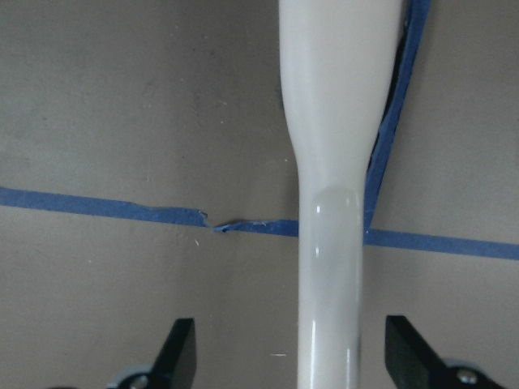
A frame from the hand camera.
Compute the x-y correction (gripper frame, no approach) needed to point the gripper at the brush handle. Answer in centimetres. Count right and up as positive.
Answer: (+1.2, +11.0)
